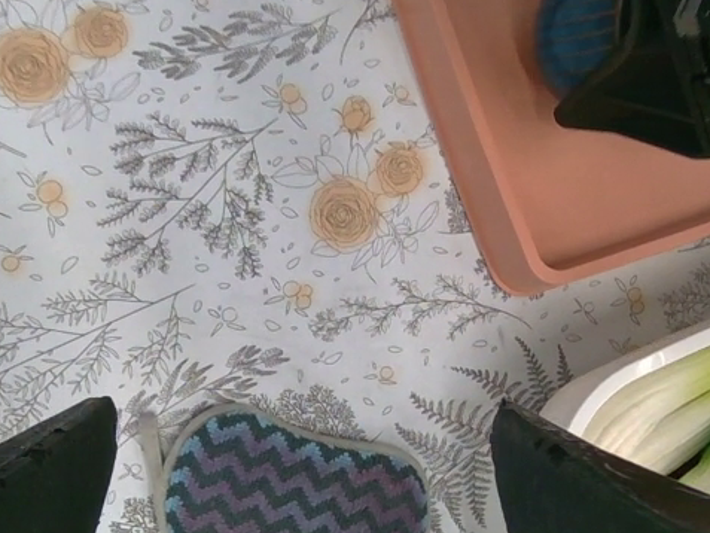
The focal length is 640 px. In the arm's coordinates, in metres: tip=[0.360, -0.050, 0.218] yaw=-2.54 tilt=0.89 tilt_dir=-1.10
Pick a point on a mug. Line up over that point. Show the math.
Mug: at (573, 30)
Going straight down, the gripper lands at: (243, 369)
Offset right in the picture ≈ 0.147 m
Offset up in the picture ≈ 0.161 m
Picture right, in the arm's axes = (cos(yaw), sin(yaw)) = (cos(-2.54), sin(-2.54)) = (-0.824, -0.566)
Picture up, in the arm's axes = (-sin(yaw), cos(yaw)) = (0.566, -0.824)
Move = offset right * picture right + offset up * picture up = 0.147 * (-0.824, -0.566) + 0.161 * (0.566, -0.824) = (-0.030, -0.216) m
Target = tip + move = (0.360, -0.050) + (-0.030, -0.216) = (0.330, -0.266) m
Length of the move = sqrt((-0.030)^2 + (-0.216)^2) = 0.218 m
Lined up already (within 0.02 m)? 0.218 >= 0.02, so no
